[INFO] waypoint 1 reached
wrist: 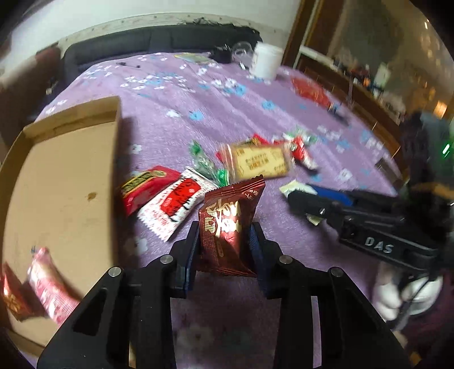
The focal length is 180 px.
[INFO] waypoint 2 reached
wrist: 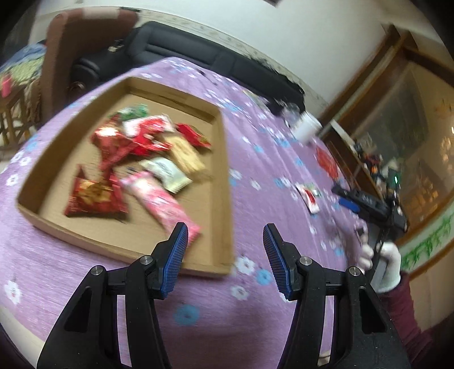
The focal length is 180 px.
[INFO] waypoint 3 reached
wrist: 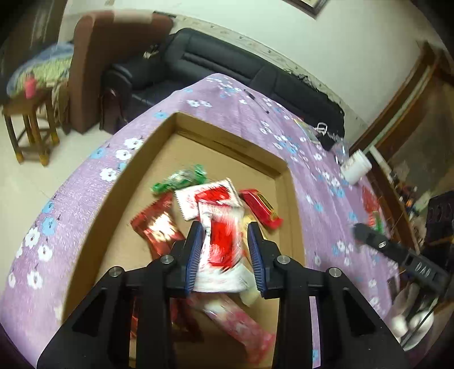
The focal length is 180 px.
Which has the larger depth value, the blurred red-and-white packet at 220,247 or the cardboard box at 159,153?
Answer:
The cardboard box
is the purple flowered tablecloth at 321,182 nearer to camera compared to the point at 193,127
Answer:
No
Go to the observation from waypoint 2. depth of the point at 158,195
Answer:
158 mm
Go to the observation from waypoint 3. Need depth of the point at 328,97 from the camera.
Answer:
1384 mm
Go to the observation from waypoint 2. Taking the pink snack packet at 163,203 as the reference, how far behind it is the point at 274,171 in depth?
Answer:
202 mm
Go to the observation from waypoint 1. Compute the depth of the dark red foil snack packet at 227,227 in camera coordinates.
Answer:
97 mm
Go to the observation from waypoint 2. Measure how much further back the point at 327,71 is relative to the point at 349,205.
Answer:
1062 mm
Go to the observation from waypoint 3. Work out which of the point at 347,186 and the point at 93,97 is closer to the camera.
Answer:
The point at 347,186
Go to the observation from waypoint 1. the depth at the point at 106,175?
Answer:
155 mm
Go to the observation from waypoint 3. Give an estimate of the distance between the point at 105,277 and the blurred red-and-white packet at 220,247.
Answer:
79 mm
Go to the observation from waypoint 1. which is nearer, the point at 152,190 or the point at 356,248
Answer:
The point at 356,248
